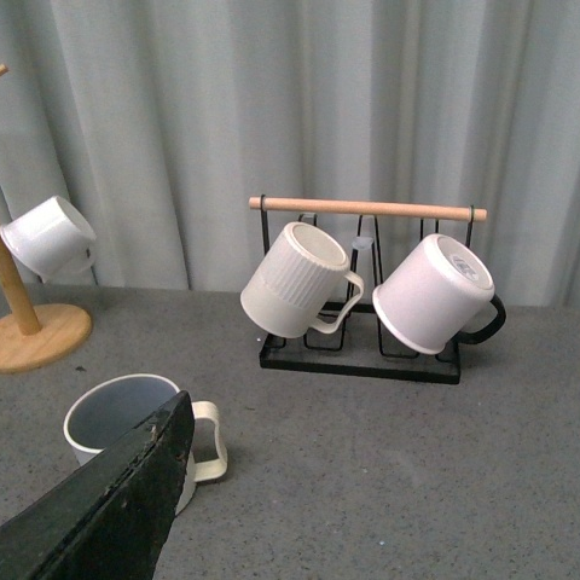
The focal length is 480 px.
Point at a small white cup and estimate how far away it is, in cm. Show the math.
Position in the image: (50, 238)
Edges: (19, 260), (87, 222)
Size in pixels = √((87 - 19)² + (260 - 222)²) = 78 px
Physical size ≈ 8.2 cm
Depth = focal length · physical size / size in pixels = 480 · 8.2 / 78 = 50.5 cm
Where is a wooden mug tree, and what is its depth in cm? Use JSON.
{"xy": [34, 337], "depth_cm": 58.7}
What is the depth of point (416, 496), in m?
0.407
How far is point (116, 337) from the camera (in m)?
0.603
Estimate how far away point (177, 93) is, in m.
0.584
